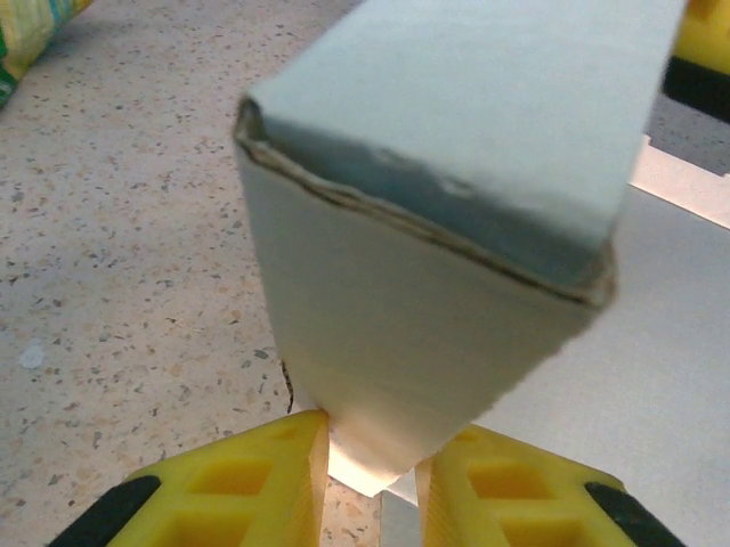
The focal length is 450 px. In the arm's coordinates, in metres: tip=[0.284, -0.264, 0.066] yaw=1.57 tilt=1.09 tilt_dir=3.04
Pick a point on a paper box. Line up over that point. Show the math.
Paper box: pixel (434, 285)
Where the gripper would land: (371, 435)
Error right in the picture ~ -0.004 m
Error up in the picture ~ 0.001 m
Picture right, in the arm's axes = (cos(yaw), sin(yaw)) = (cos(1.57), sin(1.57)) = (0.001, 1.000)
Picture up, in the arm's axes = (-sin(yaw), cos(yaw)) = (-1.000, 0.001)
Move = error right * picture right + error up * picture up = -0.004 * (0.001, 1.000) + 0.001 * (-1.000, 0.001) = (-0.001, -0.004) m
Goal = tip + move = (0.284, -0.264) + (-0.001, -0.004) = (0.283, -0.268) m
Distance to move = sqrt((-0.001)**2 + (-0.004)**2) = 0.004 m
Already lined up (within 0.02 m)? 0.004 < 0.02, so yes
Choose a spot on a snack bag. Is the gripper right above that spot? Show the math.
Snack bag: pixel (25, 29)
Where the gripper would land: (371, 435)
Error right in the picture ~ -0.143 m
Error up in the picture ~ 0.162 m
Picture right, in the arm's axes = (cos(yaw), sin(yaw)) = (cos(1.57), sin(1.57)) = (0.001, 1.000)
Picture up, in the arm's axes = (-sin(yaw), cos(yaw)) = (-1.000, 0.001)
Move = error right * picture right + error up * picture up = -0.143 * (0.001, 1.000) + 0.162 * (-1.000, 0.001) = (-0.162, -0.143) m
Goal = tip + move = (0.284, -0.264) + (-0.162, -0.143) = (0.122, -0.407) m
Distance to move = sqrt((-0.162)**2 + (-0.143)**2) = 0.216 m
Lined up (within 0.02 m)? 0.216 >= 0.02, so no
